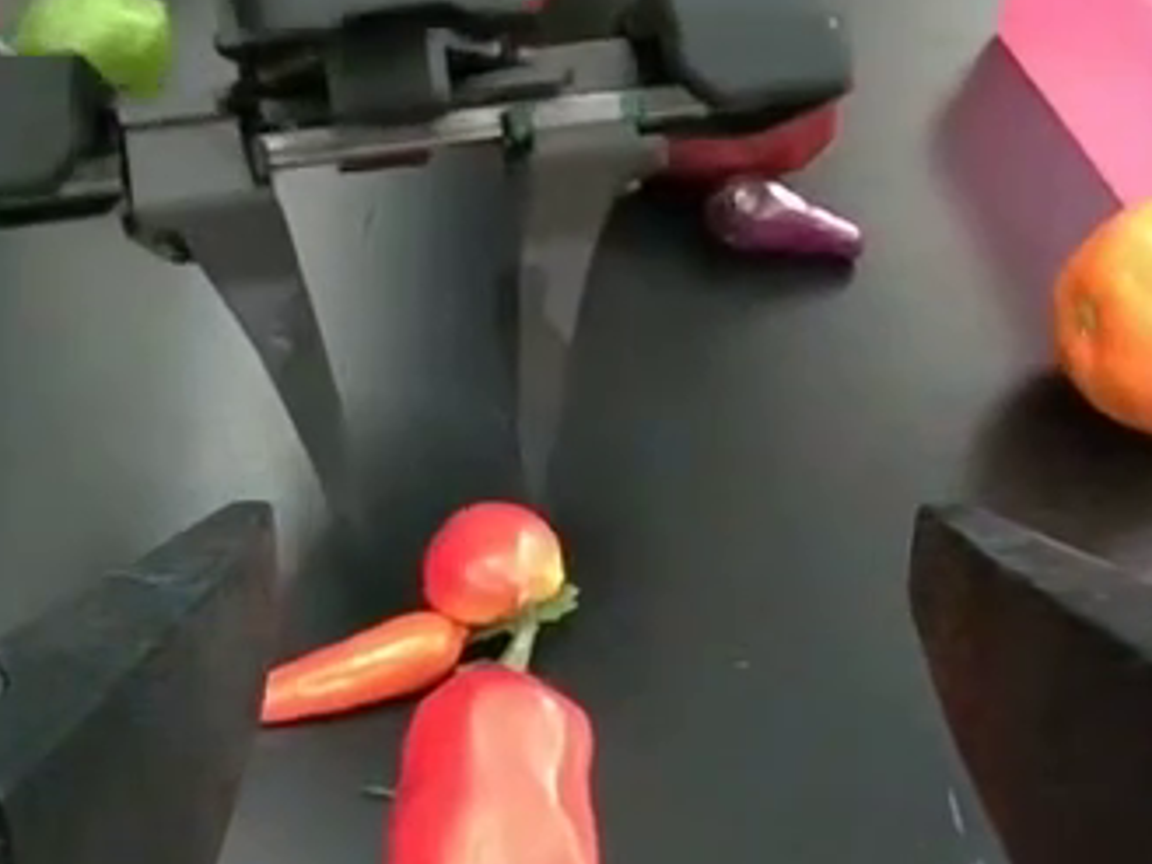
Query: Please work out how wide the small red tomato at <495, 571> is. No need to be exact. Reply in plain English.
Result: Probably around 3 centimetres.
Query: Along the viewing direction, how far away is the small red tomato at <495, 571>? No need to be exact. Reply in plain English.
Result: The small red tomato at <495, 571> sits about 26 centimetres away.
